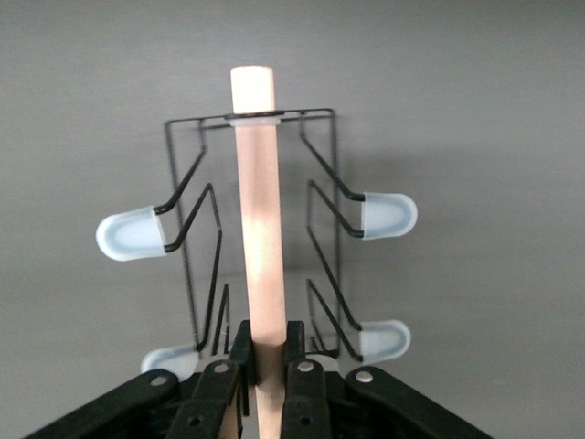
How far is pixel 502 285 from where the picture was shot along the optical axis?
374 millimetres

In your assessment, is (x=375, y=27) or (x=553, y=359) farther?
(x=553, y=359)

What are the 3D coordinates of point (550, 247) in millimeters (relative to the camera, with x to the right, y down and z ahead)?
(263, 25, 361)

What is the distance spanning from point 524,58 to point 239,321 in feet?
1.211

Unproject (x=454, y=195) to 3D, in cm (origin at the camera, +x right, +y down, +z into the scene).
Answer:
(15.5, -2.7, 34.3)

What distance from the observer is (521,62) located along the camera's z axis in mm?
308

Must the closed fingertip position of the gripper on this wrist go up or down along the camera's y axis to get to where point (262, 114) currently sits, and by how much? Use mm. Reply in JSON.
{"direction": "up", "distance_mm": 96}

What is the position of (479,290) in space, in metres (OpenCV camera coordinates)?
(0.196, 0.071, 0.375)

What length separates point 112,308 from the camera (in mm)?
376

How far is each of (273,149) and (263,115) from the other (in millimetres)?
12

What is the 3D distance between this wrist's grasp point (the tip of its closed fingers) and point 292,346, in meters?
0.032

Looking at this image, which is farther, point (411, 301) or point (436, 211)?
point (411, 301)

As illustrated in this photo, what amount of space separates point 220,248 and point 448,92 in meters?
0.258

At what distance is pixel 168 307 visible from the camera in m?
0.377

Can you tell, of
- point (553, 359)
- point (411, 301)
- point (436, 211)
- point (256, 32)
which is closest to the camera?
point (256, 32)

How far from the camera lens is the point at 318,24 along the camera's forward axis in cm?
29.7

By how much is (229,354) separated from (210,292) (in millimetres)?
240

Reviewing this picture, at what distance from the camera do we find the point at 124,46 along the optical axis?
0.300 m

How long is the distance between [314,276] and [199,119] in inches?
7.45

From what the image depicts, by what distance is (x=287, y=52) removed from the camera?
0.996 feet

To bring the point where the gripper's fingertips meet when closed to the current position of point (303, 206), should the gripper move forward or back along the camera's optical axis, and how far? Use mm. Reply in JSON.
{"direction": "forward", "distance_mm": 180}

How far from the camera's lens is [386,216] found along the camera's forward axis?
0.490ft

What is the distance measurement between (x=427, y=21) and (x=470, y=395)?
40.6 centimetres

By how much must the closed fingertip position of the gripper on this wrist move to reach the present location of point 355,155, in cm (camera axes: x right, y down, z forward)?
(6.6, -12.6, 16.6)

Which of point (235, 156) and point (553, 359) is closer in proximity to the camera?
point (235, 156)

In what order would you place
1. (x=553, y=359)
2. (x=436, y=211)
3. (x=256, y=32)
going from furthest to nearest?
(x=553, y=359), (x=436, y=211), (x=256, y=32)

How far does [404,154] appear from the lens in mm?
331
